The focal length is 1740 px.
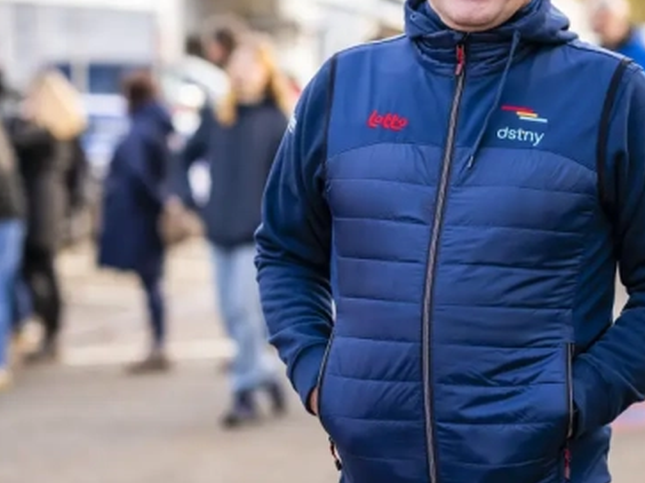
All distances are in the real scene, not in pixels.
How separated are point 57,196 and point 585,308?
9.48 m

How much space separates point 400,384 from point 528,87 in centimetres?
55

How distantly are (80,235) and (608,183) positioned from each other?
14.9m

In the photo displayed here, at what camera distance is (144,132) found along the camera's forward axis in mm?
11585

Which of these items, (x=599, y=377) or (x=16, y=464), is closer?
(x=599, y=377)

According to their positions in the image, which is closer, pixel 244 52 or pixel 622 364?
pixel 622 364

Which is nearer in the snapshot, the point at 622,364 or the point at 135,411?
the point at 622,364

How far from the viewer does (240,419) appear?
916 centimetres

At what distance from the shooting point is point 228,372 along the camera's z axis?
36.1ft

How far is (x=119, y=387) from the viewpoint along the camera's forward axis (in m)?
10.6

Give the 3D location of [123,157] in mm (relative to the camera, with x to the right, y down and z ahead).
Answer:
(-1310, -557, 11510)

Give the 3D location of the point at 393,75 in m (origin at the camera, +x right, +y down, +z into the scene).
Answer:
(0.12, -0.29, 3.03)

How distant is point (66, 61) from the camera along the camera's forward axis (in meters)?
26.9

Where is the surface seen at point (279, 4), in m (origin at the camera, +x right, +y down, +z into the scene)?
(-0.91, -5.06, 36.99)

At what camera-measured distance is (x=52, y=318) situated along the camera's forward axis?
12.0m

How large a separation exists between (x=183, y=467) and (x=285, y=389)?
7.06 feet

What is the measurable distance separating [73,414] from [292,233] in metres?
6.68

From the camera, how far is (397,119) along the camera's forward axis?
2.99 meters

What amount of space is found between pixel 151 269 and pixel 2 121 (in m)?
1.91

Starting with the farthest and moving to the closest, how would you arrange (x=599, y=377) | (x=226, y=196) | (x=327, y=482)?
(x=226, y=196), (x=327, y=482), (x=599, y=377)

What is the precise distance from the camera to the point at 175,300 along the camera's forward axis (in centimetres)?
1507

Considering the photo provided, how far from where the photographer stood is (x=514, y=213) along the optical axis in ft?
9.43

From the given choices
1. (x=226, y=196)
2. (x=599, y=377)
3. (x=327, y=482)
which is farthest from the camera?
(x=226, y=196)
